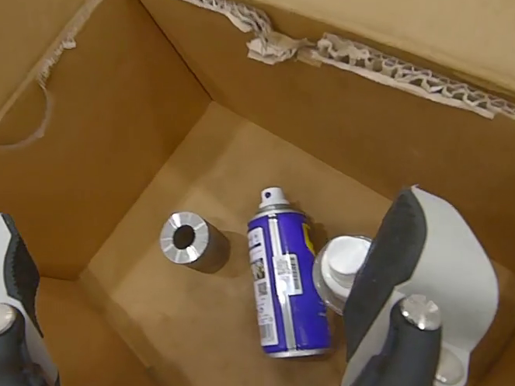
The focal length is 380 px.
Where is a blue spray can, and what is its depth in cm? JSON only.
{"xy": [284, 289], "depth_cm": 23.0}
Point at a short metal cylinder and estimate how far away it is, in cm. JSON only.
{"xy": [193, 242], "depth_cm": 26.0}
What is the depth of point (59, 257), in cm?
32.2
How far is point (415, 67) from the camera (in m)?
0.138
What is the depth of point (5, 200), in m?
0.263
